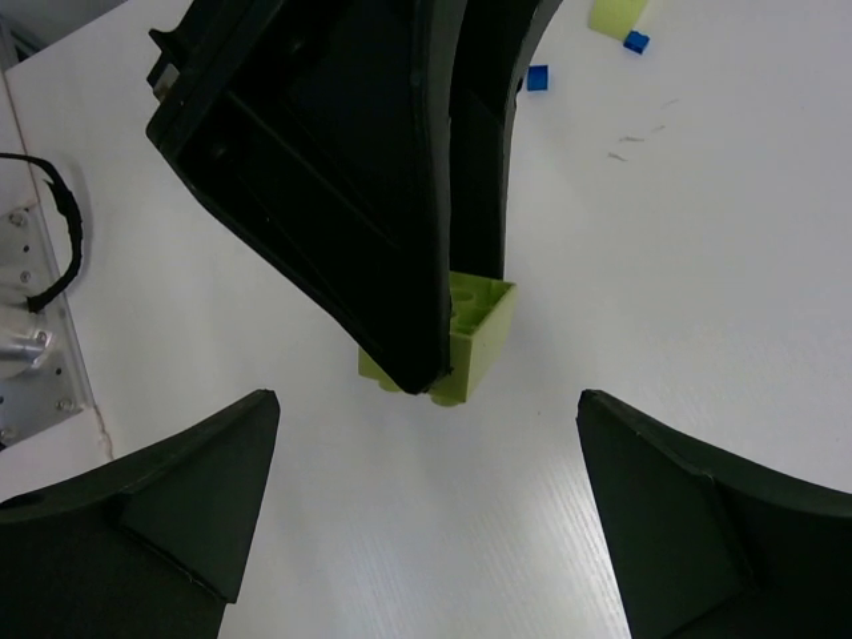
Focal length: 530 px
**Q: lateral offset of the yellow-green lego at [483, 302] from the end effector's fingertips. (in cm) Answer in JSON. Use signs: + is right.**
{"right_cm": 1.8}

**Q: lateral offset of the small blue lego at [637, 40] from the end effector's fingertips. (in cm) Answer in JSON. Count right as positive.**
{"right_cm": 15.7}

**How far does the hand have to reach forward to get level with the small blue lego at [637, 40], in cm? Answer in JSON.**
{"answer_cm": 33.3}

